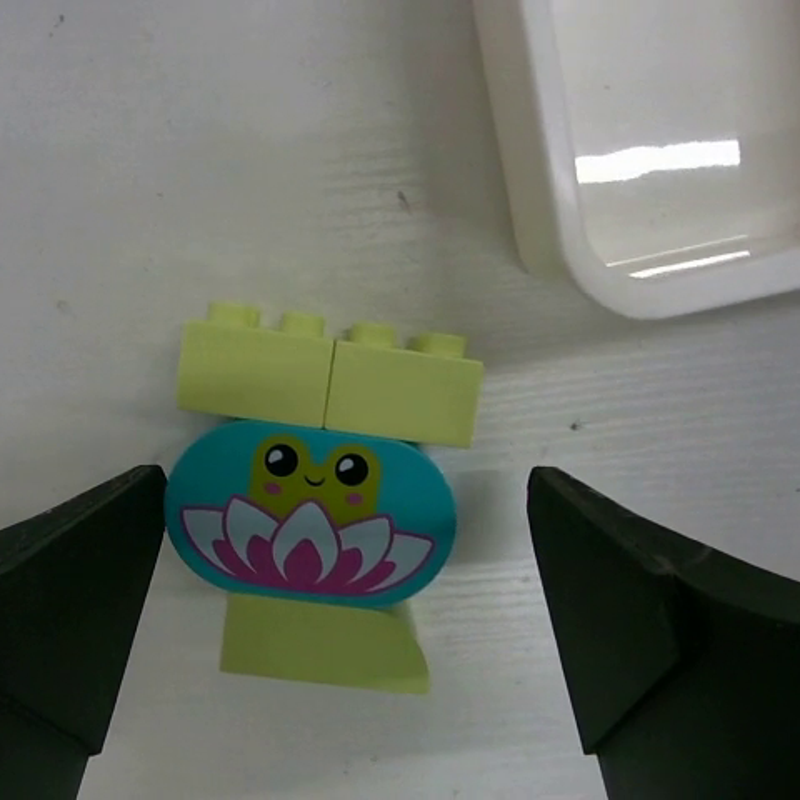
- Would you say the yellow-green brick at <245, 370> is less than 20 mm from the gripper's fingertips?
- No.
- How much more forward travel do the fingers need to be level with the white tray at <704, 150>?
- 70 mm.
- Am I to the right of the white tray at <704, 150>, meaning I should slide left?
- No.
